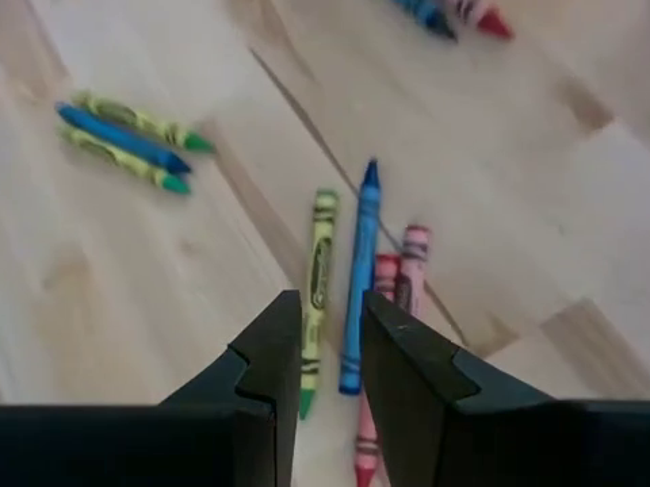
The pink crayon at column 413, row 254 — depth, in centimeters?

Roughly 16.6 cm from the viewpoint.

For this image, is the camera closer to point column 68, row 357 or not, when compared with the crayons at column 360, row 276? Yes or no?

No

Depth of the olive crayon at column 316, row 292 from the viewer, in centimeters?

17.8 cm from the camera.

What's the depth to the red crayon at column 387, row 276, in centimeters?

Maybe 16.8 cm.

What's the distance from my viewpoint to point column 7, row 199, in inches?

9.5 in or so.

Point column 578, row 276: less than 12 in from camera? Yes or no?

Yes

